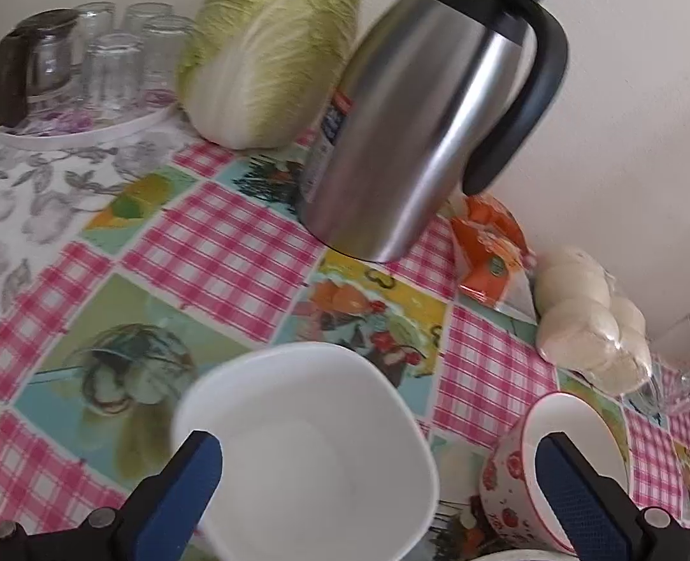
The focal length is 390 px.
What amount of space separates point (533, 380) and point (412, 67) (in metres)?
0.272

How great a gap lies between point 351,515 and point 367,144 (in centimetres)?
24.3

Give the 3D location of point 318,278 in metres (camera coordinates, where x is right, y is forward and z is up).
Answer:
(-0.021, 0.301, 0.002)

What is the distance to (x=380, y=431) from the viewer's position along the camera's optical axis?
7.19 inches

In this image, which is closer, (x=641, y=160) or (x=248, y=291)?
(x=248, y=291)

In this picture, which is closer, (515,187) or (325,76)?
(325,76)

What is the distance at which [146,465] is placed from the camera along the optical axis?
172mm

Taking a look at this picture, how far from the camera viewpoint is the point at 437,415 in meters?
0.256

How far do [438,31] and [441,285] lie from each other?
0.719 feet

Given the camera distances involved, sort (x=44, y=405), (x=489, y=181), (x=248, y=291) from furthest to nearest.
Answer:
(x=248, y=291) → (x=489, y=181) → (x=44, y=405)

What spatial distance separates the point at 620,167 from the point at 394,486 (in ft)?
1.509

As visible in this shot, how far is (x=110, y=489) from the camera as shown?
0.508 ft

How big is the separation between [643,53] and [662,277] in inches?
13.17

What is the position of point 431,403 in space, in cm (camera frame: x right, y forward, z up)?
(6.0, 26.1, -8.6)

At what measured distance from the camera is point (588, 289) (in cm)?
32.0

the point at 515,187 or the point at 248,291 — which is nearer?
the point at 248,291

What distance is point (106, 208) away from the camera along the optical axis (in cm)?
26.9

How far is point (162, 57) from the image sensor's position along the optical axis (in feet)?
1.107

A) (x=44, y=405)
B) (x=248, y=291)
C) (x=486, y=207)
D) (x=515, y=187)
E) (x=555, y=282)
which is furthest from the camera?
(x=515, y=187)

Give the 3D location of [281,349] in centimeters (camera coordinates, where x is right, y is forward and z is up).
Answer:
(-3.0, 17.8, -3.2)

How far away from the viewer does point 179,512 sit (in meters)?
0.075

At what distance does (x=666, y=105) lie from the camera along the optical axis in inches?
12.39

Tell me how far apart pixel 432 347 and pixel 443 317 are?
0.038 meters
